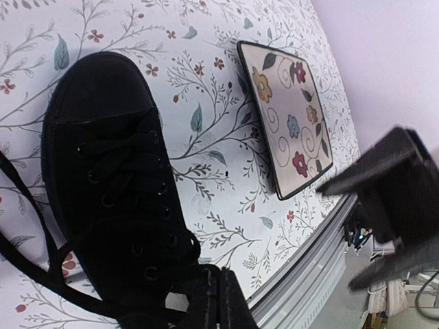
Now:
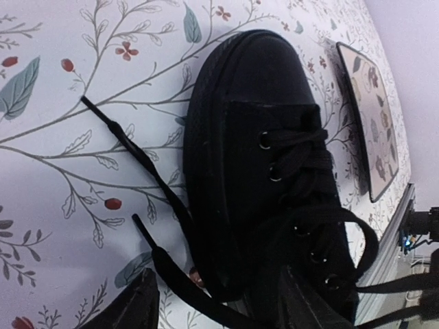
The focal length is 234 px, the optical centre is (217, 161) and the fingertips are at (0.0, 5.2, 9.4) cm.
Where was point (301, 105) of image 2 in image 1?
[126, 115]
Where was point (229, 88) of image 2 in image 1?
[57, 111]
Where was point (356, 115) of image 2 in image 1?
[257, 112]
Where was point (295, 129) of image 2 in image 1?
[113, 137]
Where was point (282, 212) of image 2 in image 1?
[102, 208]
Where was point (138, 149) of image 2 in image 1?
[5, 162]
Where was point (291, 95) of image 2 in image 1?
[114, 108]
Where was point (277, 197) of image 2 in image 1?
[100, 197]
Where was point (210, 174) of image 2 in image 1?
[47, 177]
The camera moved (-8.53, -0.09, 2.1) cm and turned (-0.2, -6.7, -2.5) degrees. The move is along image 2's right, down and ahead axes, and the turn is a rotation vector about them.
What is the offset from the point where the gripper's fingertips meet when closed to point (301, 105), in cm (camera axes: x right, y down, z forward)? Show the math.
Match in image 1: (126, 115)
Lens distortion: too large to triangulate
Depth by eye ≈ 12.0 cm
Right of the camera ≈ 4.6 cm
Down from the camera ≈ -3.0 cm
Offset = (right, down, depth) - fingertips = (4.6, -3.0, 12.0) - (0.0, 5.2, 9.4) = (4.6, -8.2, 2.6) cm
Between the fingers? no
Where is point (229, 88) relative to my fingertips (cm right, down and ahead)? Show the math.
Match in image 1: (57, 111)
Lens distortion: too large to triangulate
Depth by eye ≈ 10.5 cm
Right of the camera = (x - centre x) · depth / focal length = (229 - 217) · 10.5 / 234 = 0.5 cm
Down from the camera = (y - centre y) · depth / focal length = (88 - 161) · 10.5 / 234 = -3.3 cm
Offset = (right, down, depth) - fingertips = (0.5, -3.3, 10.5) - (0.0, 5.2, 9.4) = (0.5, -8.5, 1.1) cm
Between the fingers? no
